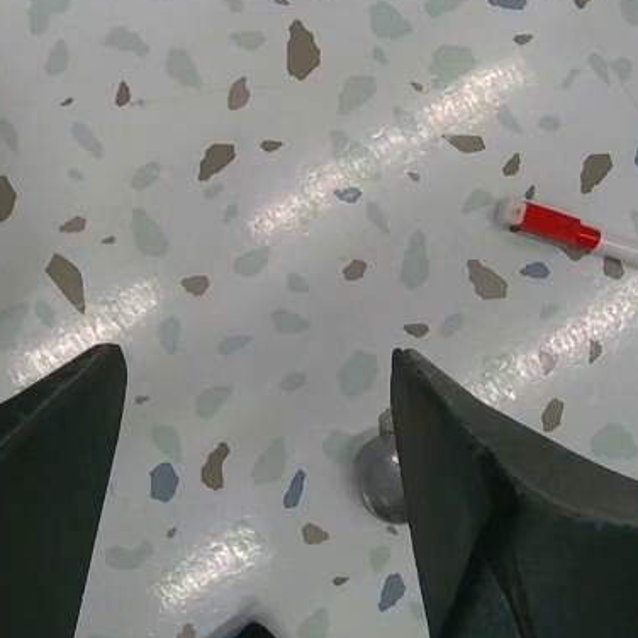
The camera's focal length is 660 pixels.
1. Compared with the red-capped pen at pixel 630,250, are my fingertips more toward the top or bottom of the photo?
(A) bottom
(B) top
A
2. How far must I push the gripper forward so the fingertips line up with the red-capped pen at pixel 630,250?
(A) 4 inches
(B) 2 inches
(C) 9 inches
A
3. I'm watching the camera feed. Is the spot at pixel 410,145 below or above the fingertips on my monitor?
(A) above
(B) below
A
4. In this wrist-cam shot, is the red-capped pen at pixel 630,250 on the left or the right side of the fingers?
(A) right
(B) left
A
